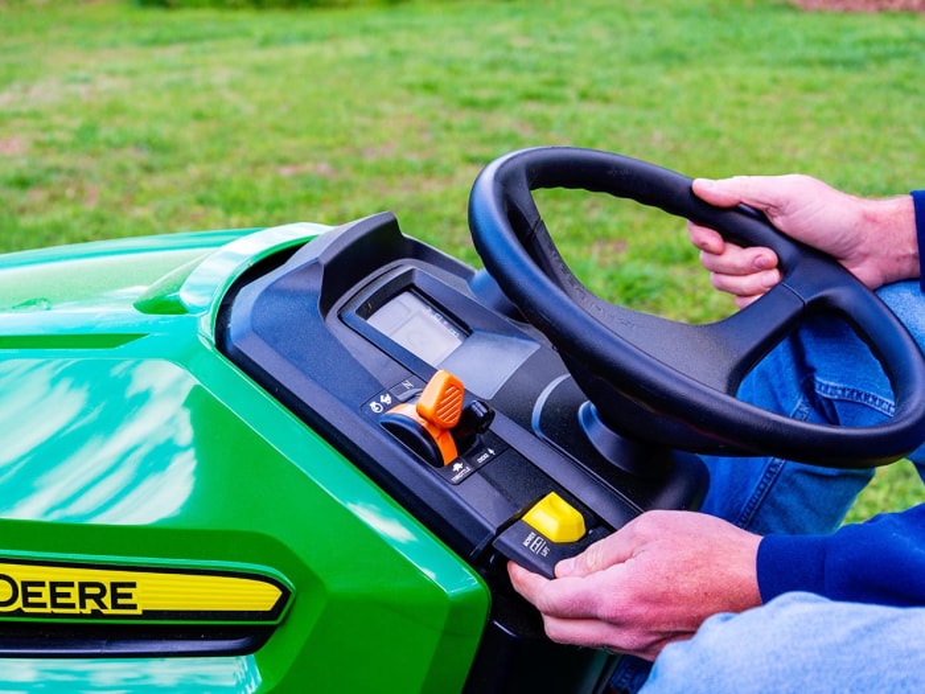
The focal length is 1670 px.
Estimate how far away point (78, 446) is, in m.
1.091
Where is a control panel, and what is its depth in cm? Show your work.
Location: (444, 405)
Opposite edges: (278, 262), (595, 539)
Size in the image = sqrt((595 - 278)^2 + (539 - 262)^2) = 421 px
True size ≈ 29.5 cm
Depth = focal length * true size / size in the image = 1670 * 29.5 / 421 = 117.0 cm
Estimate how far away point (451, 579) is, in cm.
109.2
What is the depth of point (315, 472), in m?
1.092
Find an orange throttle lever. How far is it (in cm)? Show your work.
Location: (435, 414)
Opposite edges: (428, 456), (443, 370)
Size in the image = sqrt((443 - 428)^2 + (456 - 370)^2) = 87 px
True size ≈ 5.8 cm
Depth = focal length * true size / size in the image = 1670 * 5.8 / 87 = 111.3 cm
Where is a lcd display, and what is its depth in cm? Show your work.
Location: (416, 327)
Opposite edges: (379, 308), (455, 348)
Size in the image = sqrt((455 - 379)^2 + (348 - 308)^2) = 86 px
True size ≈ 6.4 cm
Depth = focal length * true size / size in the image = 1670 * 6.4 / 86 = 124.3 cm
